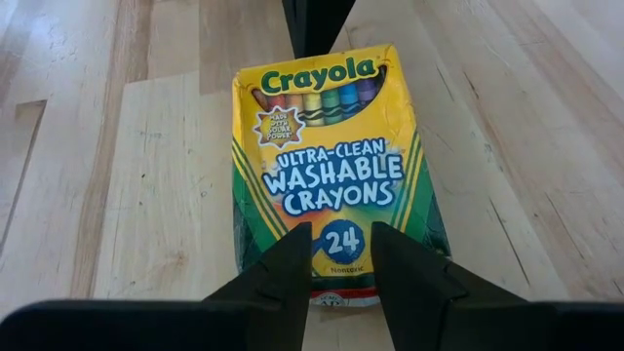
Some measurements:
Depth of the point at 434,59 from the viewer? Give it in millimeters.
173 mm from the camera.

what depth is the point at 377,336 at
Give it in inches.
Around 4 in.

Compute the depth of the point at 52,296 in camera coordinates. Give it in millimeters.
Maybe 126 mm.

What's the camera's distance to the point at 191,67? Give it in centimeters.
The depth is 18 cm.

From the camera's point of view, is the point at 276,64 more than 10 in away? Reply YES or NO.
NO

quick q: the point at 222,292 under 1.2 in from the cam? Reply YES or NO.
NO

